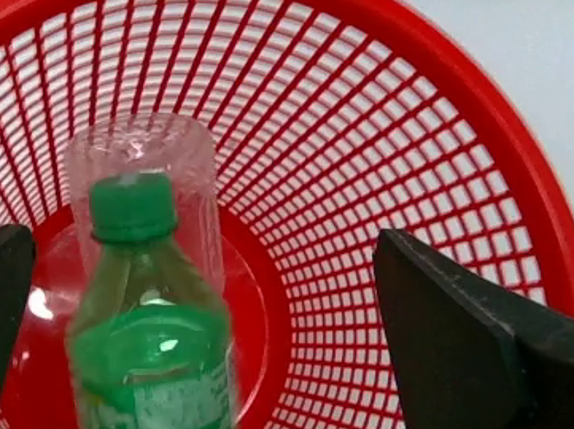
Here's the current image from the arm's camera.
To grab the green bottle, do I steer left or right? Answer: It's left for the green bottle.
From this vantage point, how far off is the green bottle? Answer: It's 194 mm away.
